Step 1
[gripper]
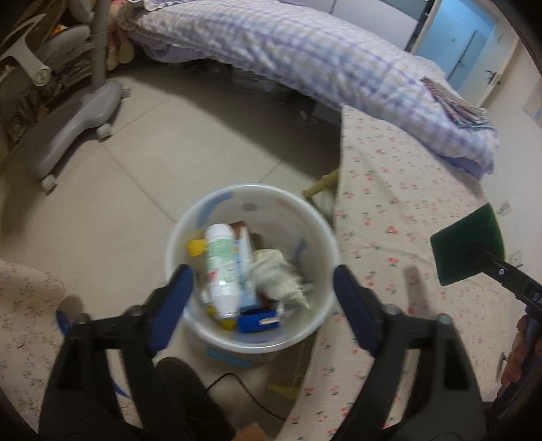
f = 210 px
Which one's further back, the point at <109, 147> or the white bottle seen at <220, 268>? point at <109, 147>
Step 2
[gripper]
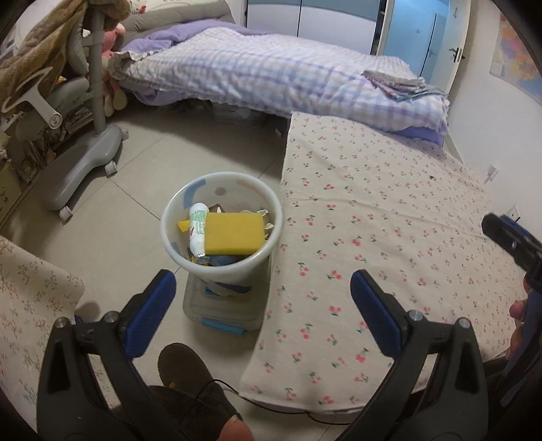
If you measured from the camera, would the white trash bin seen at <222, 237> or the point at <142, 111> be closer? white trash bin seen at <222, 237>
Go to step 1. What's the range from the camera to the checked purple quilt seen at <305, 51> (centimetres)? 42.2
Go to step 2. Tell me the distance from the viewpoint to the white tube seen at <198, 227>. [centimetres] 31.9
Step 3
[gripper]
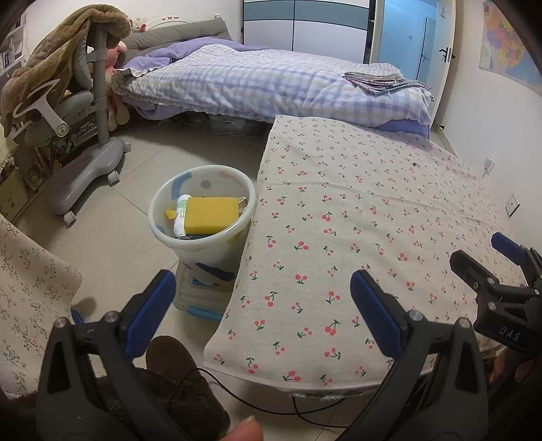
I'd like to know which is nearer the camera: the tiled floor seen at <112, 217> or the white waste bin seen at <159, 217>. white waste bin
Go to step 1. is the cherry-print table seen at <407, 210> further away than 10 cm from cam yes
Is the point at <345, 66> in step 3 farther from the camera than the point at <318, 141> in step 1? yes
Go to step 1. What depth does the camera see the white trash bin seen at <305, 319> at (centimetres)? 19.7
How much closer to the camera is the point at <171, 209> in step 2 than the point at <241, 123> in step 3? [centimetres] 71.1
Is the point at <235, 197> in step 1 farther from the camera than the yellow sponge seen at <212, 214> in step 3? no
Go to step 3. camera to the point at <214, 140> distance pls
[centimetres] 106.6
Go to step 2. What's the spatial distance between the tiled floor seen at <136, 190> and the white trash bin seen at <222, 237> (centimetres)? 64.5
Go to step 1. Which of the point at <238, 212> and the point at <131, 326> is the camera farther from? point at <238, 212>
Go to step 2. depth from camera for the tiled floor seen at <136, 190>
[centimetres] 72.5
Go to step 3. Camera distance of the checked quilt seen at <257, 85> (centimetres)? 63.9
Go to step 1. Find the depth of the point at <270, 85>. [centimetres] 77.5
